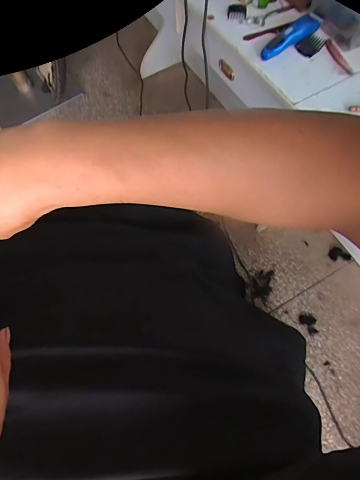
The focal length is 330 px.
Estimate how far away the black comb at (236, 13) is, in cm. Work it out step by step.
Edge pixels: (226, 12), (246, 12)
Physical size ≈ 5.2 cm
Size in the image = 246 − 226 = 20 px
Distance = focal length × physical size / size in the image = 330 × 5.2 / 20 = 85.8 cm
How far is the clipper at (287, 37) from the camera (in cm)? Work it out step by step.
Edge pixels: (260, 56), (320, 18)
Physical size ≈ 16.7 cm
Size in the image = √((320 − 260)² + (56 − 18)²) = 71 px
Distance = focal length × physical size / size in the image = 330 × 16.7 / 71 = 77.6 cm
